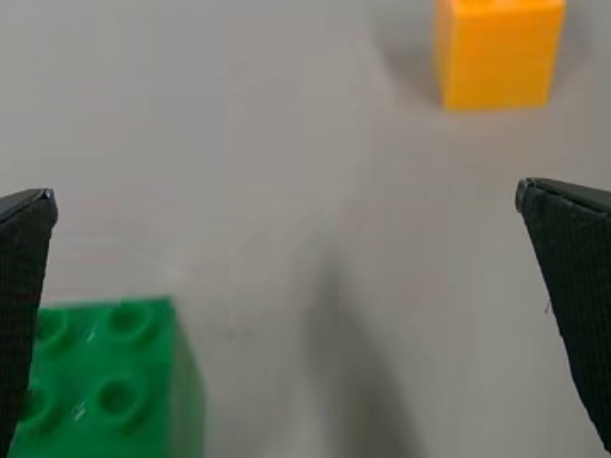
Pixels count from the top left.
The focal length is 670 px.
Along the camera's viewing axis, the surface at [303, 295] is 6.9 inches out.
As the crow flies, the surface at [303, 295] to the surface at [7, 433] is 4.1 inches.
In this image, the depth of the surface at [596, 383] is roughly 3.5 inches.
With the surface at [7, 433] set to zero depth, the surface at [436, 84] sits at 6.1 inches.
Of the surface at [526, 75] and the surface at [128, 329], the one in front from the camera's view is the surface at [128, 329].
